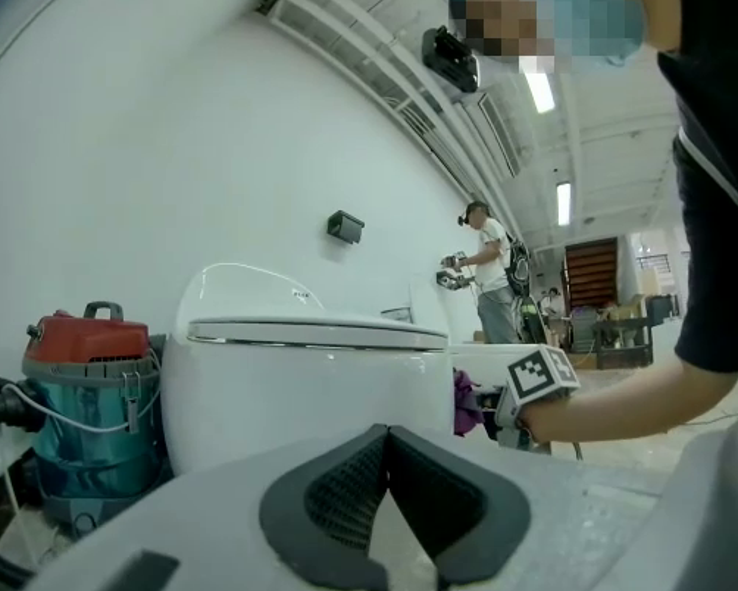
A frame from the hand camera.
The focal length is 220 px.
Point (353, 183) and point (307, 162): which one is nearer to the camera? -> Point (307, 162).
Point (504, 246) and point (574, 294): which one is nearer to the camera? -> Point (504, 246).
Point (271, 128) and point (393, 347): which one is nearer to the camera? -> Point (393, 347).
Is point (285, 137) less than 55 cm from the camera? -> No.
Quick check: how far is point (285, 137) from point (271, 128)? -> 9.2 cm.
